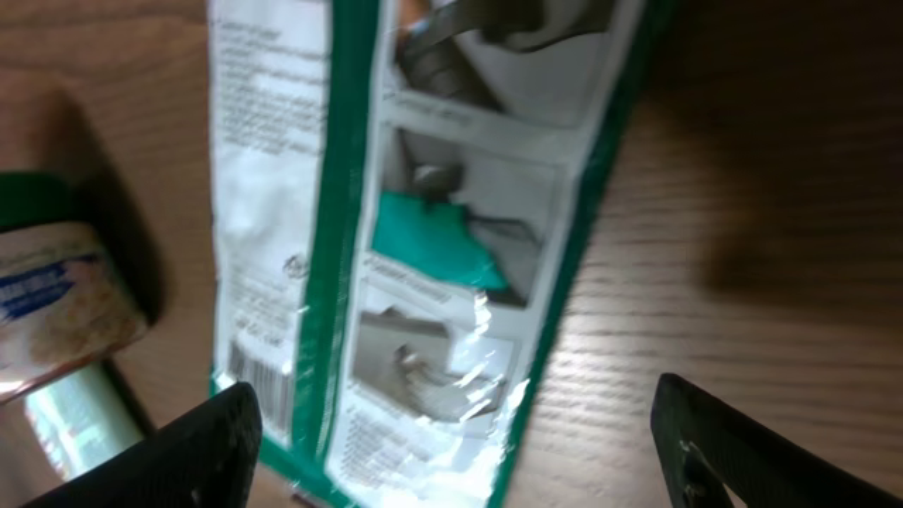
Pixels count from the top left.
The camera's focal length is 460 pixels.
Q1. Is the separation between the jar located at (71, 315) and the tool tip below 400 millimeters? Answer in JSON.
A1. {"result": true}

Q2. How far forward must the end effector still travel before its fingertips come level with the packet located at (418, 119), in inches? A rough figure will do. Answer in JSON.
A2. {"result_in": 2}

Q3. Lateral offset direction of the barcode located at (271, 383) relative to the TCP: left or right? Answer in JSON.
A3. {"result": "left"}

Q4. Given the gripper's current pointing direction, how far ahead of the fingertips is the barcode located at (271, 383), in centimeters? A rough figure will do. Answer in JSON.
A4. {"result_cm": 7}

